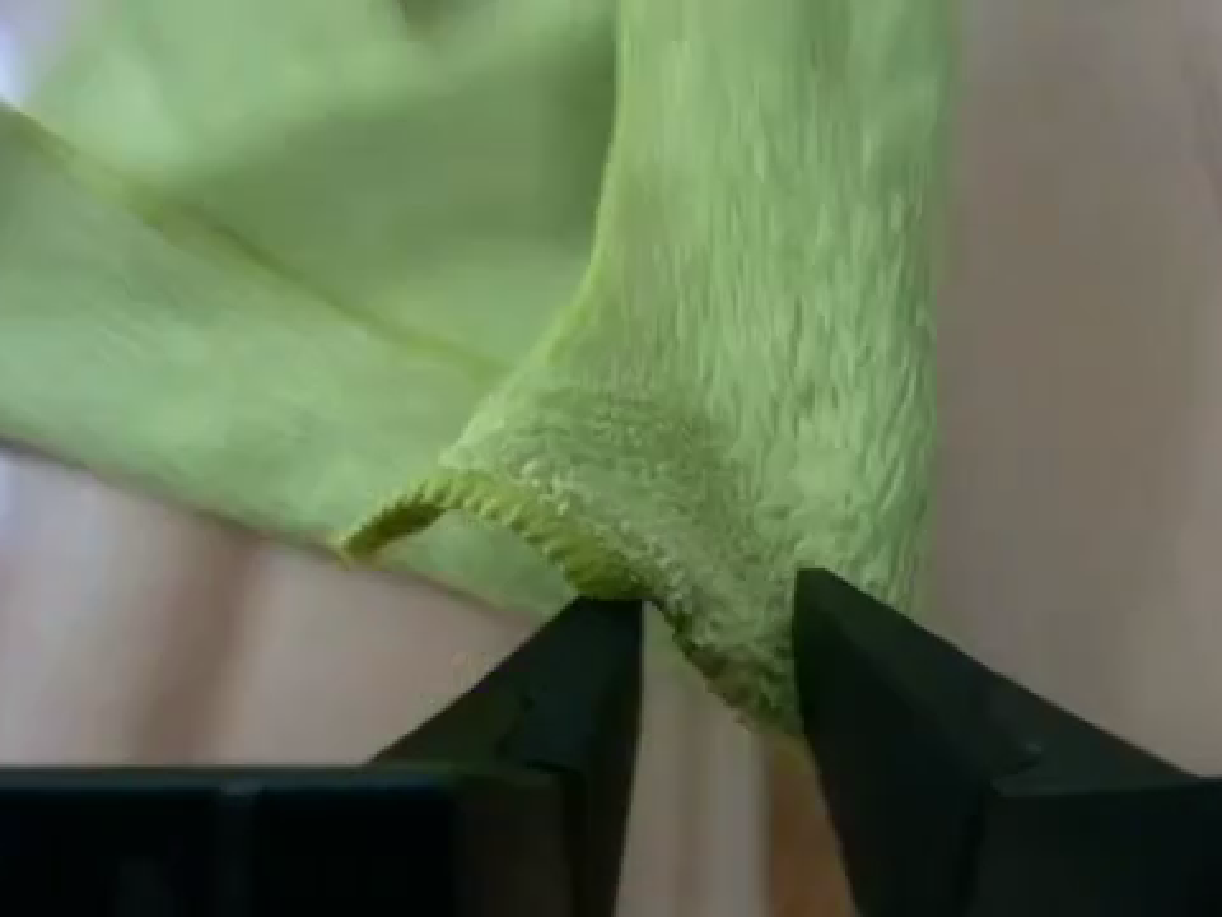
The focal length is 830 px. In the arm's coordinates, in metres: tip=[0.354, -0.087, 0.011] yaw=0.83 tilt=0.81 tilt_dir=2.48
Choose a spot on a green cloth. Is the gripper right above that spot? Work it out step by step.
Green cloth: at (372, 266)
Spot straight below the gripper: (733, 609)
Offset right in the picture ≈ -0.069 m
Offset up in the picture ≈ 0.077 m
Picture right, in the arm's axes = (cos(yaw), sin(yaw)) = (cos(0.83), sin(0.83)) = (0.675, 0.738)
Picture up, in the arm's axes = (-sin(yaw), cos(yaw)) = (-0.738, 0.675)
Move = offset right × picture right + offset up × picture up = -0.069 × (0.675, 0.738) + 0.077 × (-0.738, 0.675) = (-0.103, 0.001) m
Target = tip + move = (0.354, -0.087) + (-0.103, 0.001) = (0.251, -0.086) m
Distance to move = √((-0.103)² + 0.001²) = 0.103 m
Lined up (within 0.02 m)? 0.103 ≥ 0.02, so no
